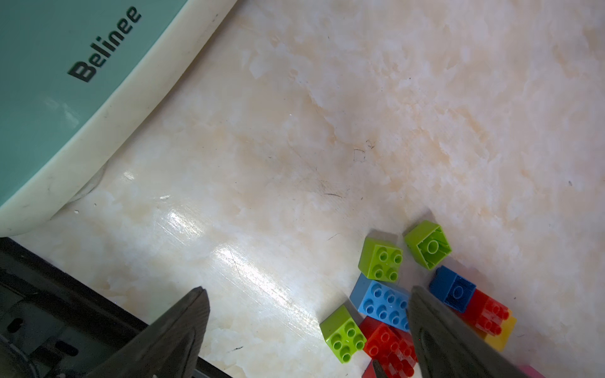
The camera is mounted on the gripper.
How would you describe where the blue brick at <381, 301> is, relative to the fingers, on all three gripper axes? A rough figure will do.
Right: 74 millimetres, down: 100 millimetres and forward: 71 millimetres.
